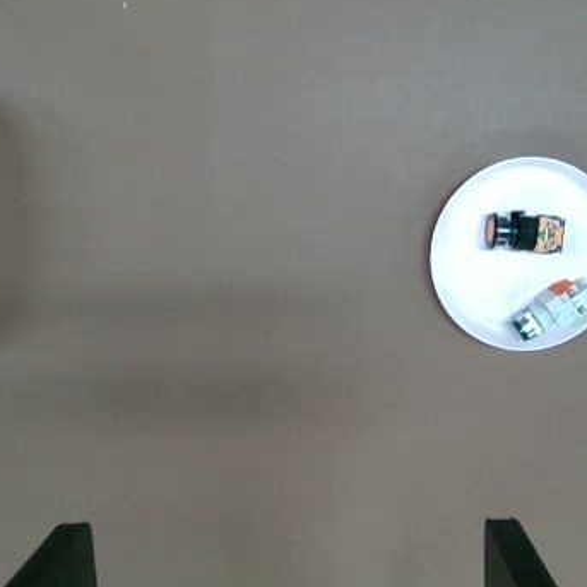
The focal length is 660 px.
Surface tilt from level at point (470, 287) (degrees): 3
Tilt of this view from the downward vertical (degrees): 10
